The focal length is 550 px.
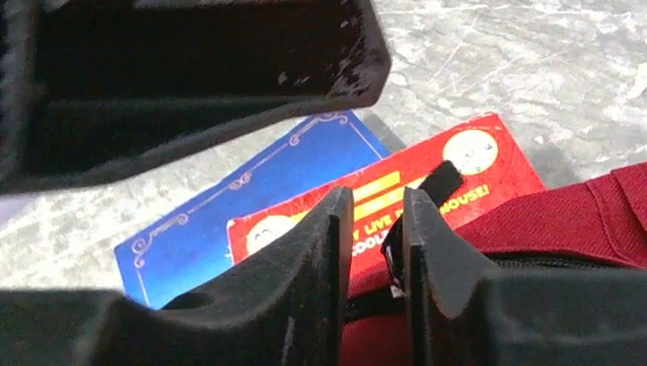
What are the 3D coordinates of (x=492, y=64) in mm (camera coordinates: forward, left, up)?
(305, -98, 68)

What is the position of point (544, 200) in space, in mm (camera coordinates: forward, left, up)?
(186, -78, -6)

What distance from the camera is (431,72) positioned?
32.3 cm

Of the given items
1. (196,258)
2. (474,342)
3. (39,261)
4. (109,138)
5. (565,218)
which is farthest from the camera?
(39,261)

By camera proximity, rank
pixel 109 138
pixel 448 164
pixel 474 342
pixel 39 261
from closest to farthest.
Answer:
pixel 474 342, pixel 109 138, pixel 448 164, pixel 39 261

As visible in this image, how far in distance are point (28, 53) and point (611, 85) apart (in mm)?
272

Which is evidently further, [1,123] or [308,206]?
[308,206]

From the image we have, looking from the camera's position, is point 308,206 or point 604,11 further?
point 604,11

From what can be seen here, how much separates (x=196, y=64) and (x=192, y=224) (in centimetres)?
22.5

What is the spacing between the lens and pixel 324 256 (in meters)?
0.125

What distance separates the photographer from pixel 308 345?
0.341ft

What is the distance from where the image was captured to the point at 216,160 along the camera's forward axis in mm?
367

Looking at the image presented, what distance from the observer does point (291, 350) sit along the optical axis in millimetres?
89

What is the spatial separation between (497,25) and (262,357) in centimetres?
29.8

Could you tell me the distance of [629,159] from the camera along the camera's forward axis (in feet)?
0.775

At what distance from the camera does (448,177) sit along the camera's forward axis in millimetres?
223

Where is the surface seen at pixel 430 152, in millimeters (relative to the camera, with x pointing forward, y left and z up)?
(235, -47, 13)

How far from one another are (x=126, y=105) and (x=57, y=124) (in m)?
0.010

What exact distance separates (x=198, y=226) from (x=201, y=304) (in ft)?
0.734

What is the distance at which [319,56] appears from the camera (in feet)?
0.325

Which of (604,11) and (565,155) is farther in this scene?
(604,11)

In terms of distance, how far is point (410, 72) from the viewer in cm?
33.1

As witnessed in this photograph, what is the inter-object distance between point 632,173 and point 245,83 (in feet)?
0.504
